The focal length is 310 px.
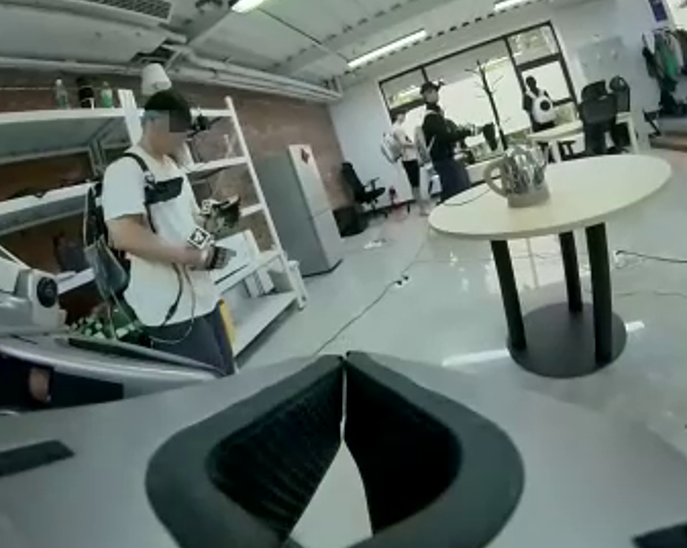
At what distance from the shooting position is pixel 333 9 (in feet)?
9.218

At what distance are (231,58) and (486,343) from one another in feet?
13.992

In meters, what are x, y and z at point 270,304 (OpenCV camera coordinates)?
(-0.674, 0.291, 2.851)

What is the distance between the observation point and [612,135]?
234.3 centimetres

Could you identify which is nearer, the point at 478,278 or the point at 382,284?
the point at 478,278

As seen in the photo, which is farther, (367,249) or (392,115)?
(392,115)

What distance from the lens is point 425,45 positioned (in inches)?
183.21

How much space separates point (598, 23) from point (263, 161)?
6.279 meters

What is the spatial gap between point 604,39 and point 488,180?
18.359 feet

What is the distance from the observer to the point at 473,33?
4.301m

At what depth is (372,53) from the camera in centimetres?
372.3

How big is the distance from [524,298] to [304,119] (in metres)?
4.610

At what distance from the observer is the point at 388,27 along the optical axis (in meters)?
3.263

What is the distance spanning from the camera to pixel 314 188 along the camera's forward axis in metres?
3.704

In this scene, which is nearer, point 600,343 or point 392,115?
point 600,343

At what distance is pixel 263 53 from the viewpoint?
3.478 m

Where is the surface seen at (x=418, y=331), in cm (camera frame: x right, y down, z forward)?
(47.7, 37.2, 196.4)

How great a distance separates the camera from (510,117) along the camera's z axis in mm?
4939

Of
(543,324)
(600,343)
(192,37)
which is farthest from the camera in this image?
(192,37)

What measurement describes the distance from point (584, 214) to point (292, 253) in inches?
130.50

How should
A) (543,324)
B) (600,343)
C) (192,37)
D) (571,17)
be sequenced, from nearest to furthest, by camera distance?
(600,343) → (543,324) → (192,37) → (571,17)

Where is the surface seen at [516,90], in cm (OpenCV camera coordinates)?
(332.0, -335.0, 465.1)

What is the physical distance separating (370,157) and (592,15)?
5.121 meters
